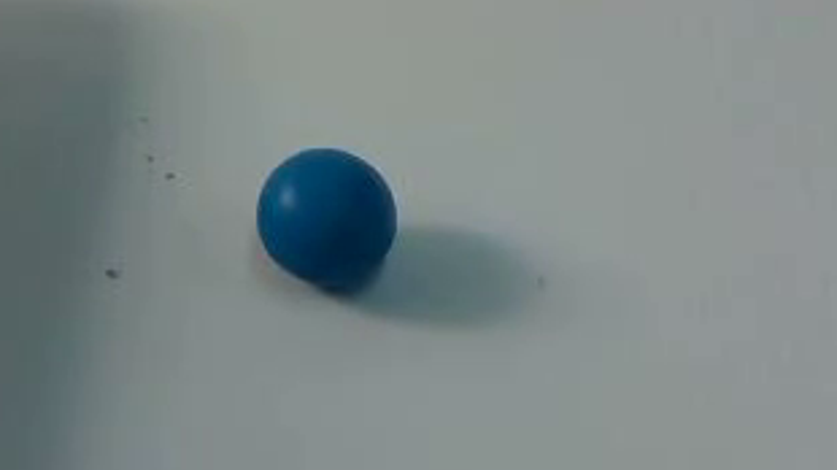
Q: The ball width, in centimetres? Return JSON.
A: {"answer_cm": 4.3}
Q: Tell me the distance between the camera and the ball. Give it in centimetres. Return JSON.
A: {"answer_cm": 48.2}
